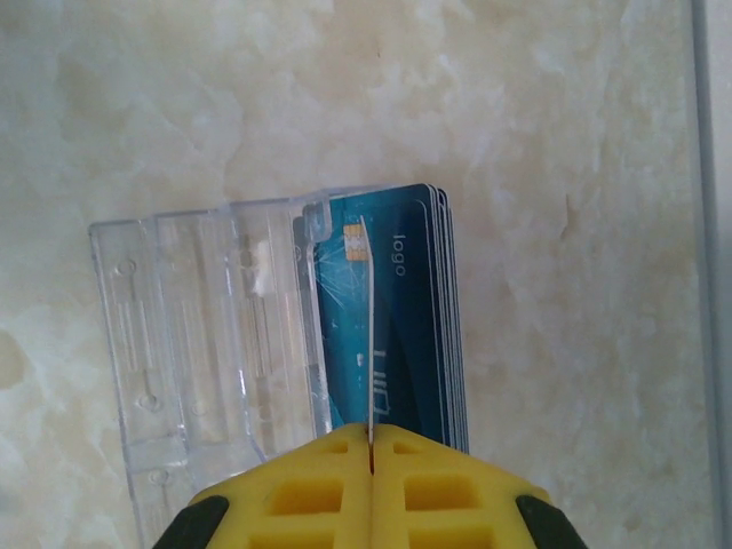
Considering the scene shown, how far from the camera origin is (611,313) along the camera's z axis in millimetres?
299

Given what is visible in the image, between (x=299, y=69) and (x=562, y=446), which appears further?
(x=562, y=446)

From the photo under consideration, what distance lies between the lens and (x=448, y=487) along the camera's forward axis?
0.071m

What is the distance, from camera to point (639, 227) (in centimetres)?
30.3

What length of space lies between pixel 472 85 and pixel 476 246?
9.1cm

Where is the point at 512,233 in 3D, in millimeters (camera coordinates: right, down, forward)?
(87, -27, 268)

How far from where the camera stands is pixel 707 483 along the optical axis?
0.347 meters

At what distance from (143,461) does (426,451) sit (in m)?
0.180

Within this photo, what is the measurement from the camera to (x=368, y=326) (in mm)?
136

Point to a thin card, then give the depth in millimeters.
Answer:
(370,332), 131 millimeters

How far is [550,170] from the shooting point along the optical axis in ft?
0.899

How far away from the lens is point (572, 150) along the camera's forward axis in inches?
10.98

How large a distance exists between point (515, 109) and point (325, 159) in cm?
12.0

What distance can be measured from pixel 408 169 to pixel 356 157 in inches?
1.19

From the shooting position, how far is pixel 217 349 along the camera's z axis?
214 mm

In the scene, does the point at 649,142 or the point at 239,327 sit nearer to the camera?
the point at 239,327

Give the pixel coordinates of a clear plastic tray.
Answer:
(183, 343)

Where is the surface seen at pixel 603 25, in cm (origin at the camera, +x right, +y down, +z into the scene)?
(15.0, -16.0, 28.1)

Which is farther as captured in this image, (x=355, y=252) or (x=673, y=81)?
(x=673, y=81)
